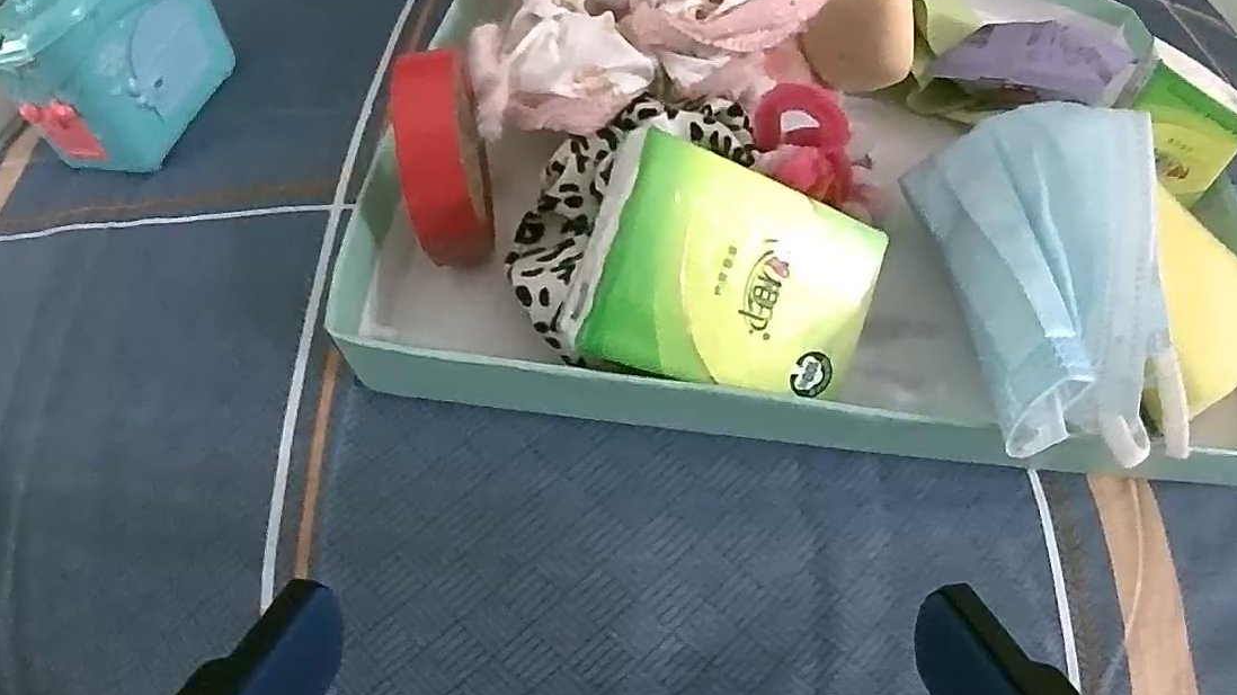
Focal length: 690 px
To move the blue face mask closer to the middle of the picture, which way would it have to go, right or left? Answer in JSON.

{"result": "left"}

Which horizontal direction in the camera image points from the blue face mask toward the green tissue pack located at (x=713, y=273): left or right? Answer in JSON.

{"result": "left"}

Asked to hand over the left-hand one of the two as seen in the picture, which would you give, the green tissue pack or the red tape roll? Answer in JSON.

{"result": "the red tape roll"}

